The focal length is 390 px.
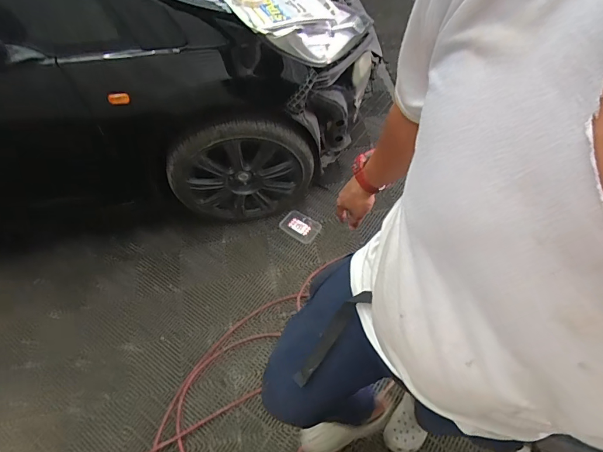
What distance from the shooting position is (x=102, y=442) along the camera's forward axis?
4.462 ft

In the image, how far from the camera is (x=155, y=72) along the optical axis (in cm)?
118.3

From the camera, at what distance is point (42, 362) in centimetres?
153.8

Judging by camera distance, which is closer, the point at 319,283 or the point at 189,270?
the point at 319,283

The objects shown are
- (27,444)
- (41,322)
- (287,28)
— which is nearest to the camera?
(287,28)

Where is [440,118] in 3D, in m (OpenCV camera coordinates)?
(0.100, -0.077, 0.279)

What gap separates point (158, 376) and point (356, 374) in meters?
1.031

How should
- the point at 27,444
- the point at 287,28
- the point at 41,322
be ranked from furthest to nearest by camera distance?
1. the point at 41,322
2. the point at 27,444
3. the point at 287,28

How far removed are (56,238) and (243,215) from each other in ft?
2.843

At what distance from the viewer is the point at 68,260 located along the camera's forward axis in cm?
179.8

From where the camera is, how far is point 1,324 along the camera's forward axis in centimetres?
170.1

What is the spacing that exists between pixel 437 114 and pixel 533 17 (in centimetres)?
8.1

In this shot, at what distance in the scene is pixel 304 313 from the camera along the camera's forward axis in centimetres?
76.3

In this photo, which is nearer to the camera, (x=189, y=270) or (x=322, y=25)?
(x=322, y=25)

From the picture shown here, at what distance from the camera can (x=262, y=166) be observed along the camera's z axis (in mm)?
1530

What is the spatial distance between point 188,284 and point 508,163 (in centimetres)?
156.4

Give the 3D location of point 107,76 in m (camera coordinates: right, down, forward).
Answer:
(-0.582, -0.449, 1.160)

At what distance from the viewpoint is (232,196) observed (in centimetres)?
164.6

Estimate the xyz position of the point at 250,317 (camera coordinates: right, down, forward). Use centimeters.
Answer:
(-20.5, 37.0, 156.8)

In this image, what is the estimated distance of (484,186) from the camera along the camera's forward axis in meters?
0.257

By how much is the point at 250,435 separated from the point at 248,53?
4.143 feet

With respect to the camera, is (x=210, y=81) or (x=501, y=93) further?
(x=210, y=81)

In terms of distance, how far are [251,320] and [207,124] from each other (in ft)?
2.556
